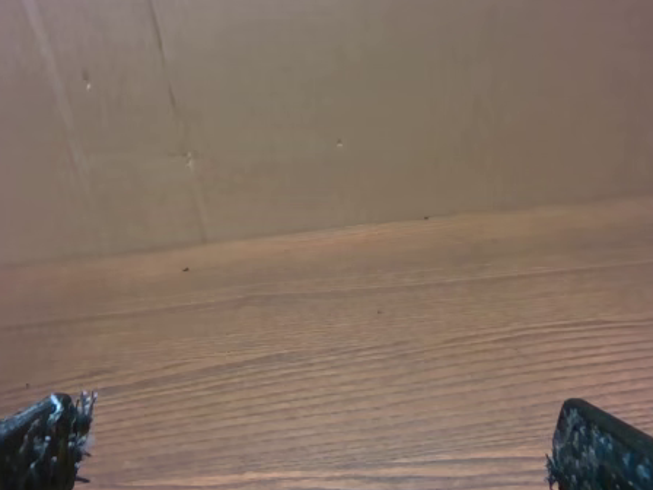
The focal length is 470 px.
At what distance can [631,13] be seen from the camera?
0.54 meters

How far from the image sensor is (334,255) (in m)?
0.57

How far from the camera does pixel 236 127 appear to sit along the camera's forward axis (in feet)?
1.95

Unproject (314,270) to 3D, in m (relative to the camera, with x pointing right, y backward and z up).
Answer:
(-0.014, -0.543, -0.029)

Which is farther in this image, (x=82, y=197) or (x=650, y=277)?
(x=82, y=197)

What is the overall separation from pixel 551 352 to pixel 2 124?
669mm

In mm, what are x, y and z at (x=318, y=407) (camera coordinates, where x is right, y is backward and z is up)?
(-6, -350, -120)

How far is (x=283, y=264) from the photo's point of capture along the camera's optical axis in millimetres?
565

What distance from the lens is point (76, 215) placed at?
643 millimetres

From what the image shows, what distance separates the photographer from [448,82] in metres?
0.57

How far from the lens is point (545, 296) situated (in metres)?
0.44

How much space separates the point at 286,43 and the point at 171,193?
24.4cm

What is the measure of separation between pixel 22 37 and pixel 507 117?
0.59m

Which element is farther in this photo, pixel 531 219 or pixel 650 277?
pixel 531 219

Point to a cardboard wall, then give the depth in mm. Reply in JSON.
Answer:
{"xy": [373, 105], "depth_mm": 584}

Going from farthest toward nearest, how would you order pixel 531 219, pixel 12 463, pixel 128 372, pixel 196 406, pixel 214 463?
pixel 531 219, pixel 128 372, pixel 196 406, pixel 214 463, pixel 12 463

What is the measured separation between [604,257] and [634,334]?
13.1 centimetres

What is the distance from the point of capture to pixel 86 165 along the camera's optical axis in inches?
24.16
